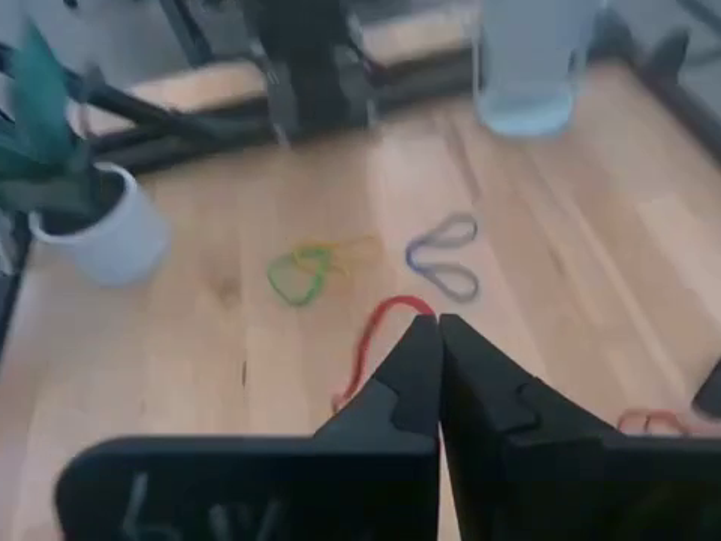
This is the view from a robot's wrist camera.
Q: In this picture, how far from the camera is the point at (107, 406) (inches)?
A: 16.5
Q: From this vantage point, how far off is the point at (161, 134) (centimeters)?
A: 58.6
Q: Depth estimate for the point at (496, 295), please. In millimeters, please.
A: 413
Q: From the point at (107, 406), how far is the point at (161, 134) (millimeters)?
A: 324
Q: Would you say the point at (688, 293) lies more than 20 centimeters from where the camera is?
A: Yep.
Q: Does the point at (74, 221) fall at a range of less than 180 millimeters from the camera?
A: Nope.
